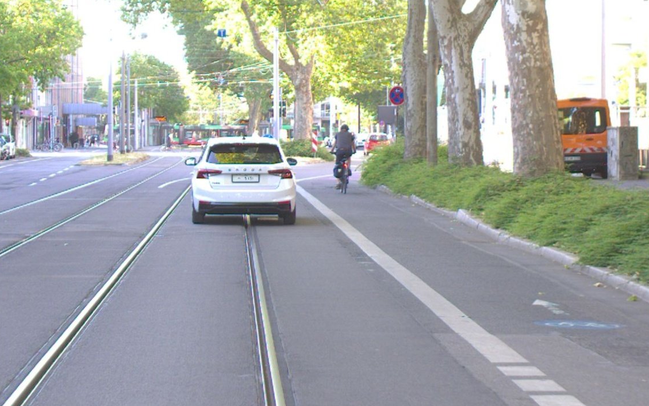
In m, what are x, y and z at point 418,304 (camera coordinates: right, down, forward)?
(0.83, 0.90, 17.60)

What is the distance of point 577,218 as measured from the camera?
85.0ft

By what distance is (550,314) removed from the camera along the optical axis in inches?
679

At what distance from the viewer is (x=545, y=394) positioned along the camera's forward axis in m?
11.7

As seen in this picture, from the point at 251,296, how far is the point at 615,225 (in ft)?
22.5

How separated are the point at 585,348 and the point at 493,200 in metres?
19.1

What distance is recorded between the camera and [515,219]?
99.1 feet

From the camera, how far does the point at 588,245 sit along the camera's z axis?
24.0 metres

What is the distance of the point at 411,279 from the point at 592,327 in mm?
4844

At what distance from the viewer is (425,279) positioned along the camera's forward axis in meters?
20.8

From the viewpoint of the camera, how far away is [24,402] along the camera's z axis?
1120 centimetres

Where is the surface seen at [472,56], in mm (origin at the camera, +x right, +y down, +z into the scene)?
(3275, -3217, 43752)

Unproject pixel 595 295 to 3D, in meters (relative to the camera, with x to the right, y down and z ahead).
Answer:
(2.66, 0.90, 19.44)

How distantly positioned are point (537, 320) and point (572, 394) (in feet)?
16.2

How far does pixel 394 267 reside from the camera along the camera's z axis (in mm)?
22503

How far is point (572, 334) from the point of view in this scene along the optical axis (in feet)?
51.1

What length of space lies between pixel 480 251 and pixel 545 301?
7928 millimetres

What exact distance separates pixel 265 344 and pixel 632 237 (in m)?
8.24
